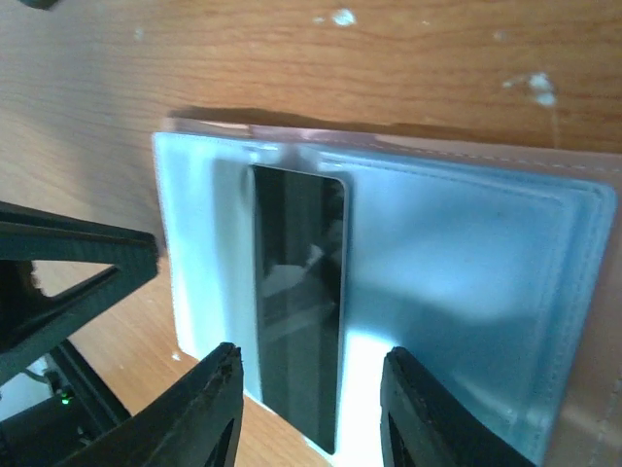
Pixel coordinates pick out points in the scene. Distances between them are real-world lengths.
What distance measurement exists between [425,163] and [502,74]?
0.074ft

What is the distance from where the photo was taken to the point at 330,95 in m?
0.100

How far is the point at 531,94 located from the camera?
2.78 inches

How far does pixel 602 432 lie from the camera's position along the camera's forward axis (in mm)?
76

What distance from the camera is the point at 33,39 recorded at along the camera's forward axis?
0.234 meters

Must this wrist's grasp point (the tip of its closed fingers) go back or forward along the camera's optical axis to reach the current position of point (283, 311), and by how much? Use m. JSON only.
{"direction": "forward", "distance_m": 0.027}

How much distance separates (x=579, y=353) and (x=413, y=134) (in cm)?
5.7

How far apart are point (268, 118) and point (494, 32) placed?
66 millimetres

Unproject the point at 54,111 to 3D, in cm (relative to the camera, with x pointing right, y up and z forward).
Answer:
(-16.2, 7.6, 23.9)

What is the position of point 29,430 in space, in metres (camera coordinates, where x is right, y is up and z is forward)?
(-0.244, -0.172, 0.326)

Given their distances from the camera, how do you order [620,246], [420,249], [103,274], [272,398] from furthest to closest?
[103,274], [272,398], [420,249], [620,246]

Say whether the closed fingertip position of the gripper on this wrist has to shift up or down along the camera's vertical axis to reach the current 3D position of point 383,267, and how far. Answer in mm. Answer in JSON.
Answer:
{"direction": "up", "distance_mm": 24}

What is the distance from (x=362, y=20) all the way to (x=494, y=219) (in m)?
0.055

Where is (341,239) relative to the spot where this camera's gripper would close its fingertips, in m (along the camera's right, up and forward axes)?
(0.007, 0.030, 0.005)

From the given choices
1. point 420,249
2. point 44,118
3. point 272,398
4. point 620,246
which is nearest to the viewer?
point 620,246

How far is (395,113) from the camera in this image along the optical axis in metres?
0.089

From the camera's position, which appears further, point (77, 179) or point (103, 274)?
point (77, 179)

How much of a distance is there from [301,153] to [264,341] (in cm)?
6.8

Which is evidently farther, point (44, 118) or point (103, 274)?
point (44, 118)

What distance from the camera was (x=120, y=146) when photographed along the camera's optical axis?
0.617 ft

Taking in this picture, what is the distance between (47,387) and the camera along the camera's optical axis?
0.396 meters

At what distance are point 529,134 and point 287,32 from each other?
0.225 feet

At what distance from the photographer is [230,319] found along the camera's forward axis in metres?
0.146

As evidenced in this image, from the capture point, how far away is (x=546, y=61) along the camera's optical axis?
0.068m

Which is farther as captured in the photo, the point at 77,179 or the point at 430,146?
the point at 77,179

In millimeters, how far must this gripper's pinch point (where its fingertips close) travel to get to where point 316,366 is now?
25

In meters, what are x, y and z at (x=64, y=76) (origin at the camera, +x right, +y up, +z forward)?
(-0.141, 0.089, 0.215)
